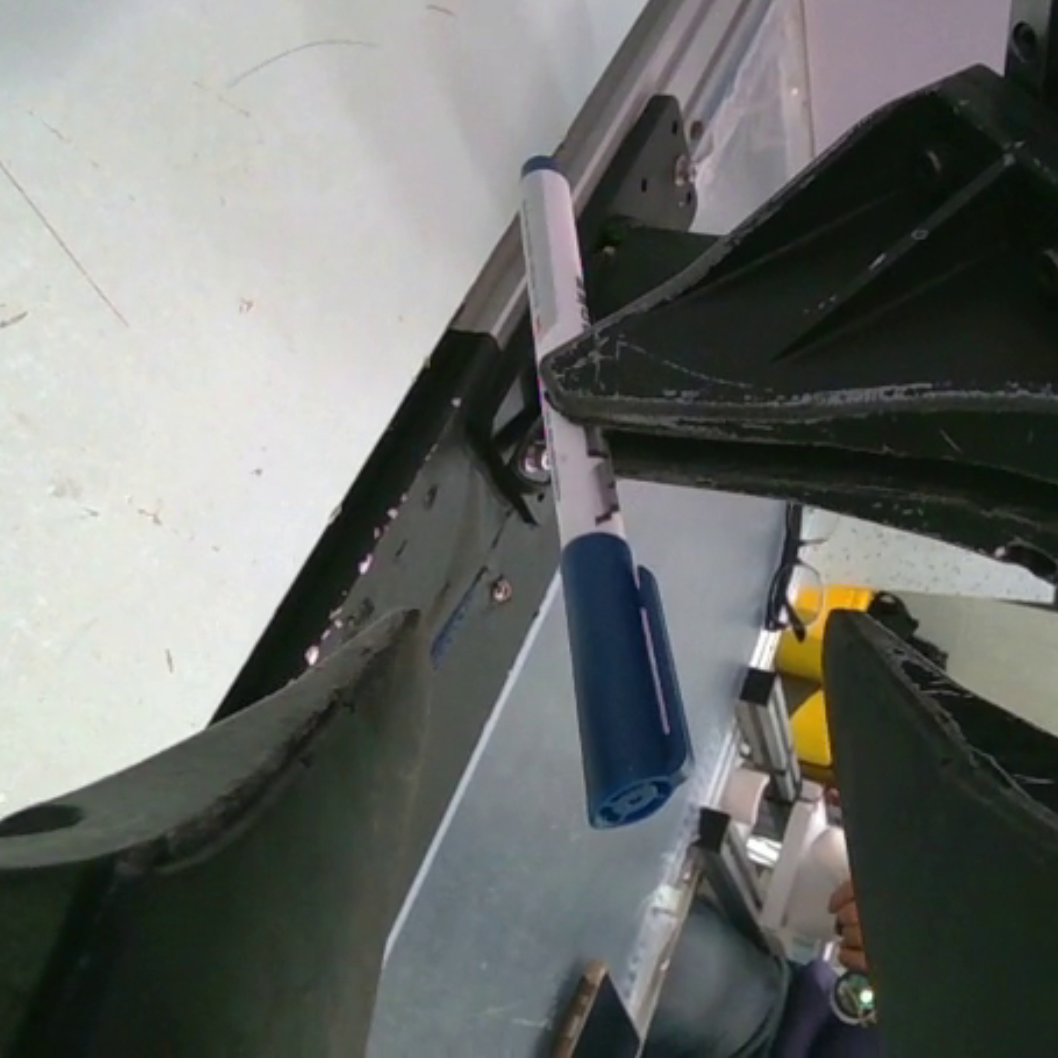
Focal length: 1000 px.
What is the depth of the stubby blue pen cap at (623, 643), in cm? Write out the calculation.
Actual size ≈ 4.0 cm
Edge pixels: (612, 536), (643, 818)
Size in the image = sqrt((643 - 612)^2 + (818 - 536)^2) = 284 px
Depth = focal length * actual size / size in the image = 1000 * 4.0 / 284 = 14.1 cm
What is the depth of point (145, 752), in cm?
25.4
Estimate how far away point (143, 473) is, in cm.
23.6
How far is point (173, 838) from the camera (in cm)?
6.8
